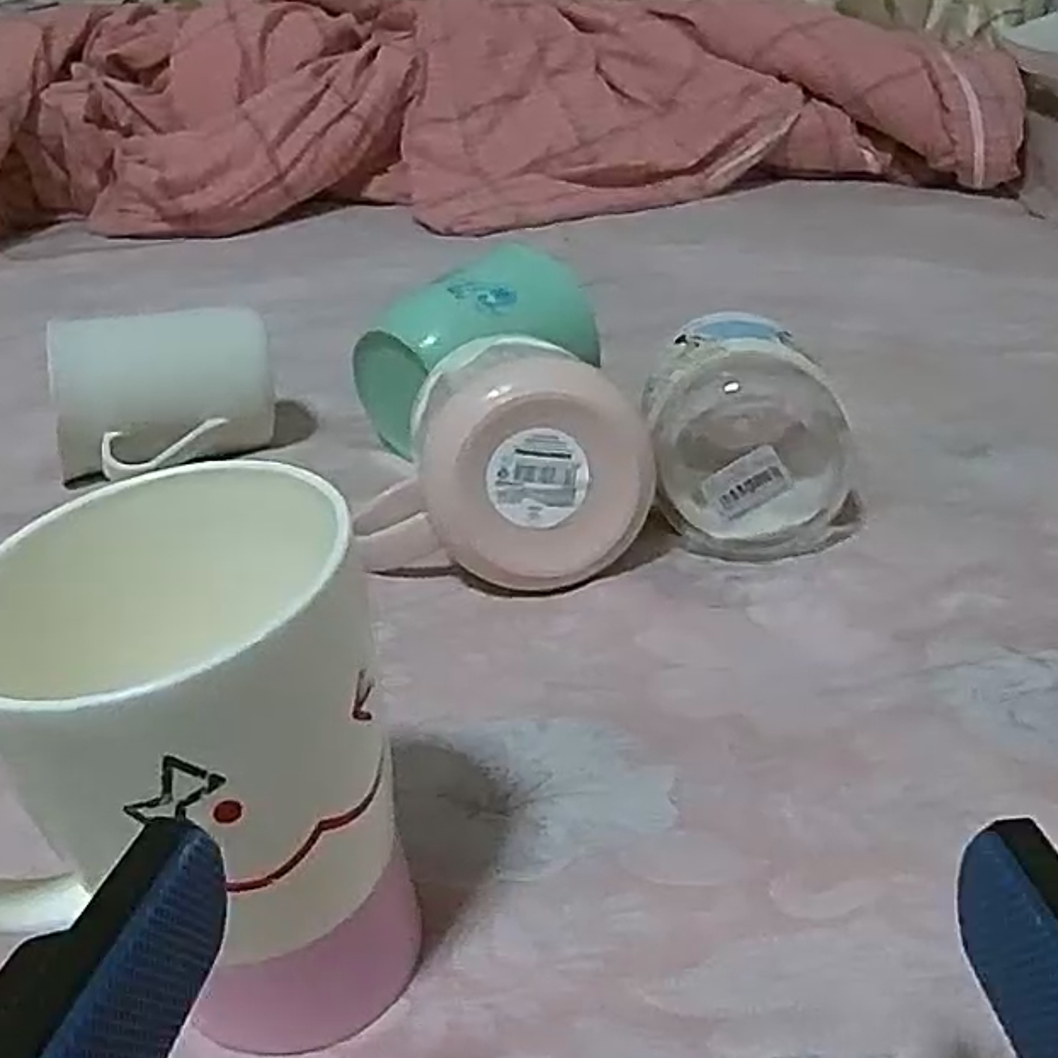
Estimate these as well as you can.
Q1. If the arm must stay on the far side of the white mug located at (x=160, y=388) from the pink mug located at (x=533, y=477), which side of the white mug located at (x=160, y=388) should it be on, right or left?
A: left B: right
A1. A

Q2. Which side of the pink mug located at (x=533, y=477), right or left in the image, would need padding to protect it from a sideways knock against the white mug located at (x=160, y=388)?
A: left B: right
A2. A

